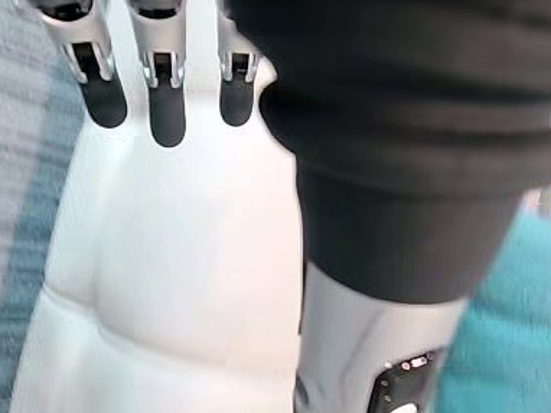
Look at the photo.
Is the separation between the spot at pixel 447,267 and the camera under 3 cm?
no
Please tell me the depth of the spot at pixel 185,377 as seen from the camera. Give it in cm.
27.8 cm
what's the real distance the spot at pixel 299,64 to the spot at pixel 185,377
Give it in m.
0.263 m
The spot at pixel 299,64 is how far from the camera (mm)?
57 mm
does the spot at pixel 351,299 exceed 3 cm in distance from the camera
yes
